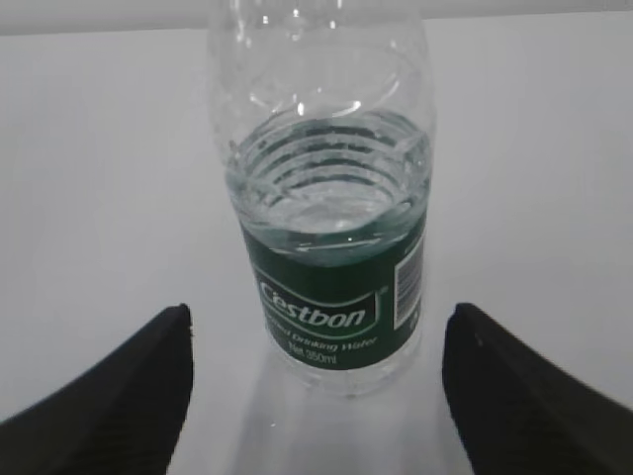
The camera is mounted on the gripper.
> What is the Euclidean distance between pixel <421, 92> and pixel <151, 38> in centimetres? Say it as you would aloud.
Twenty-seven centimetres.
> camera-to-pixel <177, 119> minus camera-to-pixel <267, 188> in centimetres? Say it as you would aloud.
Twenty-two centimetres.
> Between pixel <421, 92> and pixel <151, 38>, what's closest to the camera?
Pixel <421, 92>.
> I want to know how far pixel <58, 320> is from the camera. Measure in centimetres. Say it as you would aloud.
Twenty-two centimetres.
> I want to know how far pixel <175, 95> is from the camera. Measure in centimetres. Say it as you would aloud.
Thirty-seven centimetres.
> Say the depth of pixel <210, 54>. Measure in centimetres. Say it as you would aloud.
Forty-two centimetres.
> Distance, pixel <210, 54> to pixel <267, 188> in centimetres? Say it as you would aloud.
Thirty-three centimetres.
